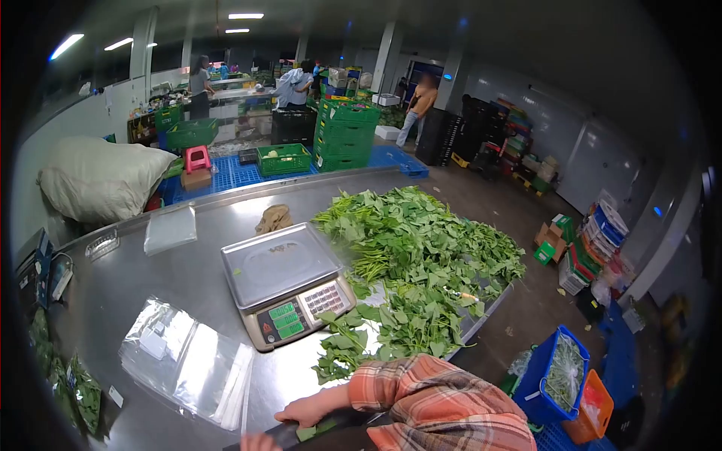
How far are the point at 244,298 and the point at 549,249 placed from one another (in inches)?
121.96

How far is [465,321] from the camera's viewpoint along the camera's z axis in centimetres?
75.5

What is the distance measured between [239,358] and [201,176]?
2189 mm

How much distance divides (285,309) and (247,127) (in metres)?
4.039

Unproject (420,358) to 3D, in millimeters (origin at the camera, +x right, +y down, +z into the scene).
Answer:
(86, 206, 310)

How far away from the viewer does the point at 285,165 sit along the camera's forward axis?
2.306 meters

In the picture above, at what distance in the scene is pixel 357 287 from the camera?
764mm

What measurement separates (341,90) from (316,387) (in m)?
6.402

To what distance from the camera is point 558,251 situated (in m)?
2.191

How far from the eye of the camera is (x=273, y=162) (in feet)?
7.339

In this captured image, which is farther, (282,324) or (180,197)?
(180,197)

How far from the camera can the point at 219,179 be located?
2096 mm

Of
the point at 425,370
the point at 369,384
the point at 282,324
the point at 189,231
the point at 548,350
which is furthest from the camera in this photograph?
the point at 548,350

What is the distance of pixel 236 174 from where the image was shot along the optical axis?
224.0 cm

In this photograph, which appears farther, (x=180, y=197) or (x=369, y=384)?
(x=180, y=197)

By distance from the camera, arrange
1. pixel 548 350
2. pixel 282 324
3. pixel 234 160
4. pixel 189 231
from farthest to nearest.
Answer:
pixel 234 160, pixel 548 350, pixel 189 231, pixel 282 324

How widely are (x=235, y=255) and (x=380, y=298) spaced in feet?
1.631

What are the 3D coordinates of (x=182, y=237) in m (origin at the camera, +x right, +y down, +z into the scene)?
(-0.698, 0.045, 0.679)

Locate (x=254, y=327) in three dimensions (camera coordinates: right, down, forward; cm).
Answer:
(-29.4, 26.8, 52.1)

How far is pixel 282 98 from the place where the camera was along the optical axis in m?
2.956

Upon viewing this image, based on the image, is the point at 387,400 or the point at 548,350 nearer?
the point at 387,400

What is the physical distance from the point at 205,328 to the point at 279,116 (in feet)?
9.822

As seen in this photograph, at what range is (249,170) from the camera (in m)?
2.369
